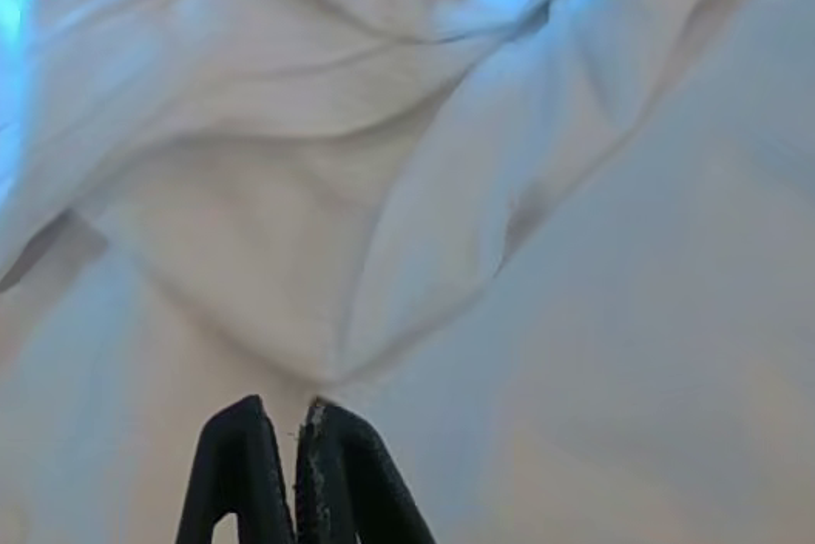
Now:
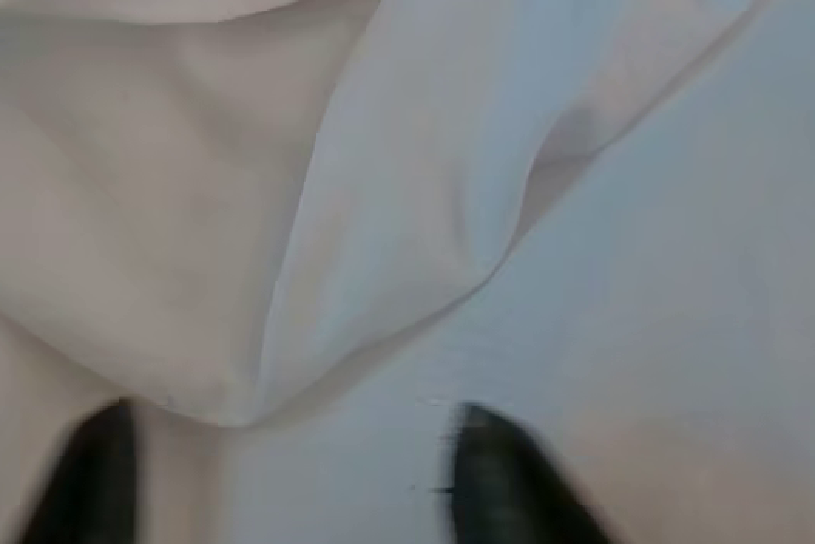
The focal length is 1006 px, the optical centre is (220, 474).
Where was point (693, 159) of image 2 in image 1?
[599, 214]
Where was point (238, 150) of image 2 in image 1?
[340, 215]
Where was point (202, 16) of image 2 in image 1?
[321, 135]
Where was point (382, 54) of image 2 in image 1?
[431, 157]
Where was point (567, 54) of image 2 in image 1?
[536, 156]
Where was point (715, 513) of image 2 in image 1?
[593, 406]
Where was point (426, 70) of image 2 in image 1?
[456, 166]
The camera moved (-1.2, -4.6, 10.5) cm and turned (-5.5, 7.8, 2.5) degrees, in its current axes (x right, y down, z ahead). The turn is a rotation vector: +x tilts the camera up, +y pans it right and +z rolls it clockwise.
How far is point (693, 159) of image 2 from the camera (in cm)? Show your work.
Match in image 1: (599, 214)
Lens distortion: small
Corrected for the turn = (599, 214) rotated by (5.5, -7.8, -2.5) degrees = (445, 107)
Parallax in x = 445 − 693 = -248 px
Pixels from centre = 445 − 220 = 225 px
Depth = (focal length × move right − pixels from centre × move ahead) ÷ parallax = (1006 × (-1.2) − 225 × 10.5) ÷ (-248) = (-1207.2 − 2362.5) ÷ (-248) = -3569.7 ÷ (-248) = 14.4 cm
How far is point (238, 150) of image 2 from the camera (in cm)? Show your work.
Match in image 1: (340, 215)
Lens distortion: small
Corrected for the turn = (340, 215) rotated by (5.5, -7.8, -2.5) degrees = (190, 109)
Parallax in x = 190 − 238 = -48 px
Pixels from centre = 190 − 220 = -30 px
Depth = (focal length × move right − pixels from centre × move ahead) ÷ parallax = (1006 × (-1.2) − (-30) × 10.5) ÷ (-48) = (-1207.2 − (-315)) ÷ (-48) = -892.2 ÷ (-48) = 18.6 cm
